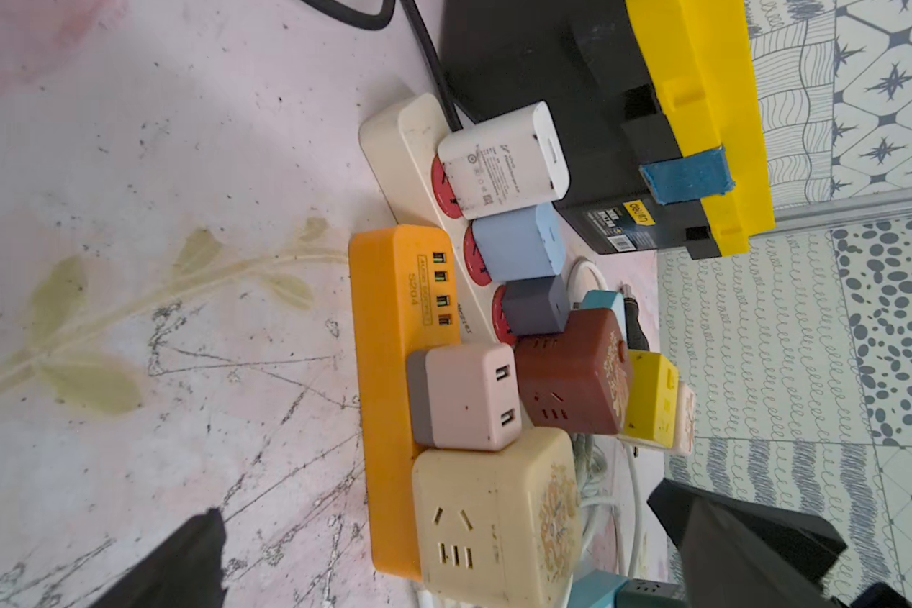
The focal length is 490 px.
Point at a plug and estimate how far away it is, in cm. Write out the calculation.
Pixel: (464, 393)
Edges: (410, 404), (518, 394)
Span in the image = √((518 − 410)² + (404 − 394)²) = 108 px
Real span ≈ 4.9 cm
Distance from the camera = focal length × real span ÷ span in the image = 490 × 4.9 ÷ 108 = 22.2 cm
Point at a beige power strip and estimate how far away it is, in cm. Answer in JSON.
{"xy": [402, 136], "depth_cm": 25.1}
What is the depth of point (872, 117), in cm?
62.9
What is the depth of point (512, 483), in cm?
18.8
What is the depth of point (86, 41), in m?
0.160
